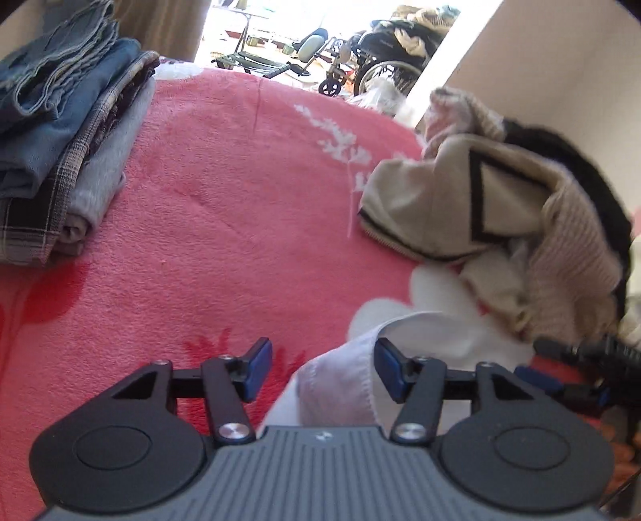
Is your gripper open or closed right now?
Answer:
Your gripper is open, with its two fingers apart.
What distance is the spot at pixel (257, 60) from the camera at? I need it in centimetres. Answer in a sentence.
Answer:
The camera is 119.4 cm from the spot at pixel (257, 60).
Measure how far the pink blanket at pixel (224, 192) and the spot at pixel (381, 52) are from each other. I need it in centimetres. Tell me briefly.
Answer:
Roughly 192.6 cm.
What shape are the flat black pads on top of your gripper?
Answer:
The flat black pads are round.
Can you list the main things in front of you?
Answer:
Folded clothes, a pink blanket, a loose pile of clothes, white fabric and wheeled equipment
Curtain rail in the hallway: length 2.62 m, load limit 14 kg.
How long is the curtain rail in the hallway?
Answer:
The curtain rail in the hallway is 2.62 m long.
